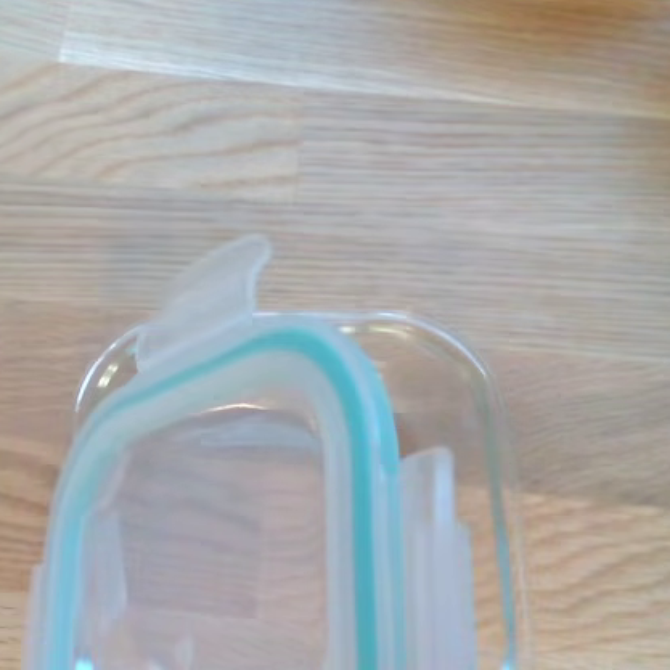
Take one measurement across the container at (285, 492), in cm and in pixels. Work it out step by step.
Actual size ≈ 15.3 cm
Opposite edges: (69, 453), (508, 453)
Size in the image = 508 - 69 = 439 px
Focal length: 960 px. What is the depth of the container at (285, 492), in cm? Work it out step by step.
Distance from the camera = focal length × actual size / size in the image = 960 × 15.3 / 439 = 33.5 cm
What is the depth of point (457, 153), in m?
0.377
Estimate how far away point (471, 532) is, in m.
0.328
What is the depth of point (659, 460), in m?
0.338
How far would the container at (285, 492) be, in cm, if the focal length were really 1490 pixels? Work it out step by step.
Distance from the camera = focal length × actual size / size in the image = 1490 × 15.3 / 439 = 51.9 cm
